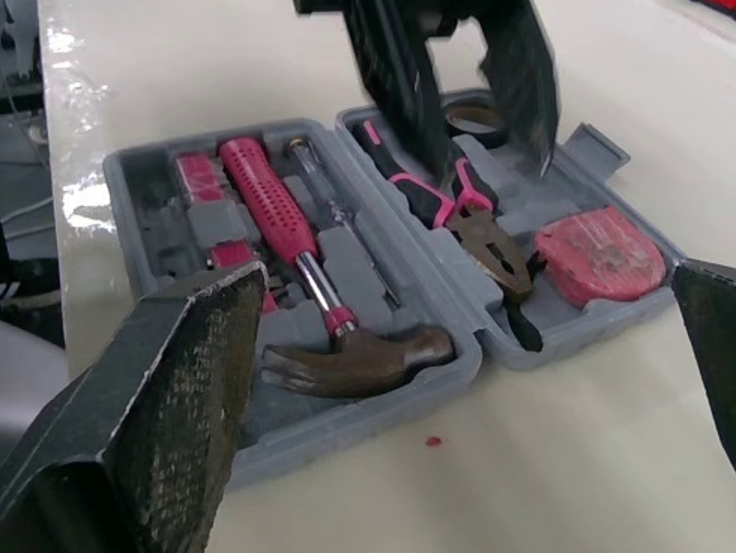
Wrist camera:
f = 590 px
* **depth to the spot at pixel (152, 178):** 32.7 cm
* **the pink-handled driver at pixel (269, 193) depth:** 30.5 cm
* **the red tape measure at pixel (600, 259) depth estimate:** 27.4 cm
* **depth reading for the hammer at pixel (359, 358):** 23.4 cm
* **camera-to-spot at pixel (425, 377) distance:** 22.9 cm
